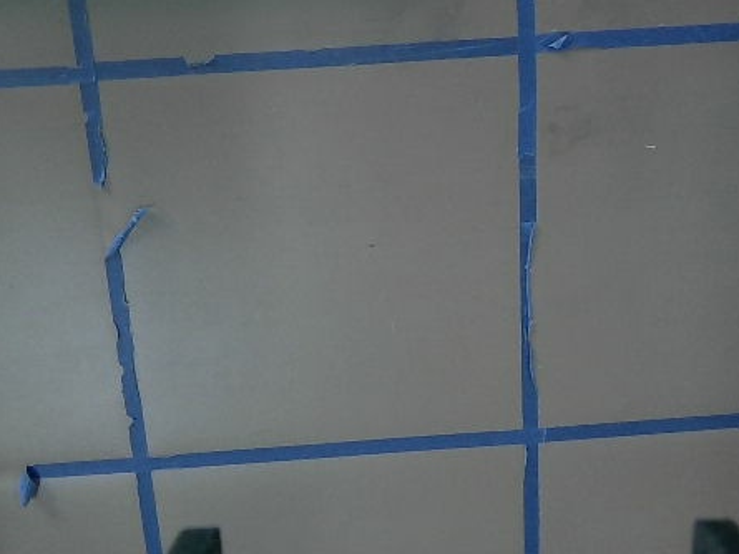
measured distance the surface at [547, 238] to the surface at [369, 146] (centimetres)	11.7
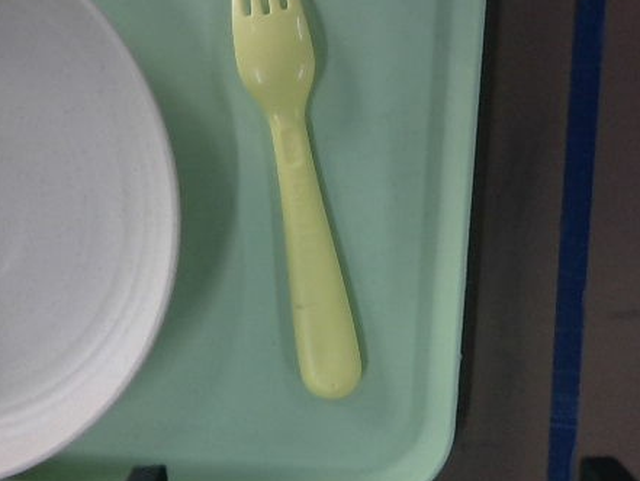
measured distance the surface at [140, 332] to the surface at [634, 34] (centimetres)	19.2
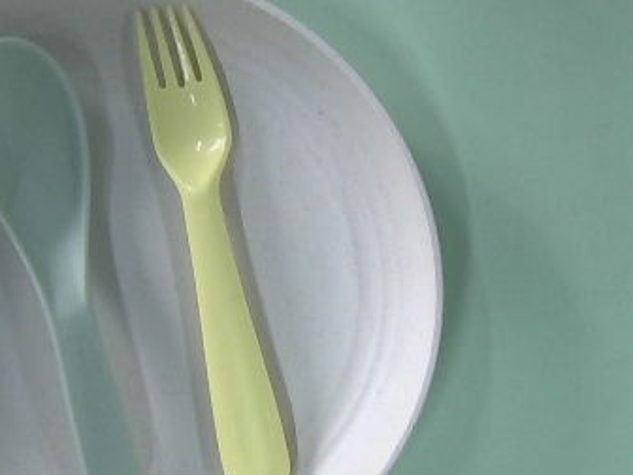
measured distance the surface at [547, 114] to the surface at [228, 310] (centimetres)	12.3
